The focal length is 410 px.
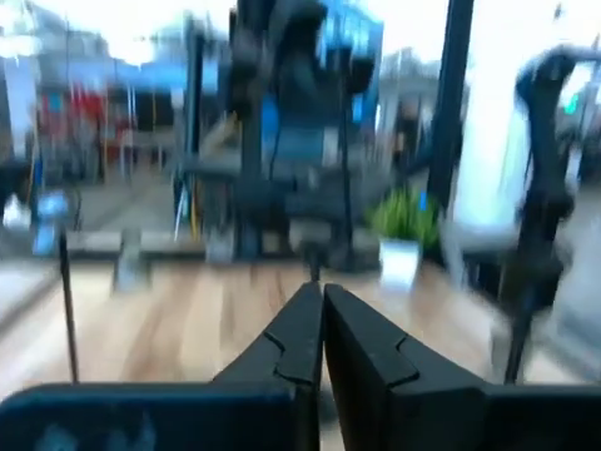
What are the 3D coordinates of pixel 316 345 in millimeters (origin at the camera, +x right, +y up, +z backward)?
(3, -21, -71)

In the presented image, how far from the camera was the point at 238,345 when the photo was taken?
486 millimetres

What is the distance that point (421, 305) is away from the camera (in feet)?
1.969

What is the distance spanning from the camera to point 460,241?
70.3cm

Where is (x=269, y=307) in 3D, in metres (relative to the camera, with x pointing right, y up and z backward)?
(-0.044, -0.117, -0.576)

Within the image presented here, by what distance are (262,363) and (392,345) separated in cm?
2.3

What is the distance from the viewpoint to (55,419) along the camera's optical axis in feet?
0.115

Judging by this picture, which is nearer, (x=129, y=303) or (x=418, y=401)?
(x=418, y=401)

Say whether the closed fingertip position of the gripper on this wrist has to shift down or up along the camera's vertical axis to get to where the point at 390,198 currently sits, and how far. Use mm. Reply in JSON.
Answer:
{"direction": "up", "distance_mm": 66}

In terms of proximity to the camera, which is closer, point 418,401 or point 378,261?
point 418,401

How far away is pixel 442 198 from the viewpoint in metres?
0.770

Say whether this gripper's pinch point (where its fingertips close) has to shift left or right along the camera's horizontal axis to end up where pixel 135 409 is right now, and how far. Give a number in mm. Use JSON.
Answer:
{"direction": "left", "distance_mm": 21}

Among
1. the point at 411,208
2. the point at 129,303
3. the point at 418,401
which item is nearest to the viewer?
the point at 418,401

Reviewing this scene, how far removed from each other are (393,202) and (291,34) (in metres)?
0.364

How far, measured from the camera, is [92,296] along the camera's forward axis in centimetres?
56.0

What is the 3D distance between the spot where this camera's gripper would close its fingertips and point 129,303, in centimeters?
51.1

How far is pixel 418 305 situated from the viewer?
60.0 centimetres

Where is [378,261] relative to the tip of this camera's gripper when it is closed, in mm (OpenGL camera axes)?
(118, -37, -544)

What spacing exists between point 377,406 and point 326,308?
0.031 m

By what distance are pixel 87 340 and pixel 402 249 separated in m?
0.460

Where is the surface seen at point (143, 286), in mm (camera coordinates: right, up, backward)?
(-236, -91, -599)

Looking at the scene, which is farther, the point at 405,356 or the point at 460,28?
the point at 460,28

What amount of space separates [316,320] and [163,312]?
19.86 inches

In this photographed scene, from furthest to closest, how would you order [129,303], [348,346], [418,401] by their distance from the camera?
1. [129,303]
2. [348,346]
3. [418,401]

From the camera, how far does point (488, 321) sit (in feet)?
1.861

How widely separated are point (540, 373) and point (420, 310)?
7.63 inches

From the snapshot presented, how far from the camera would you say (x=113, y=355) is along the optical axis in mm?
441
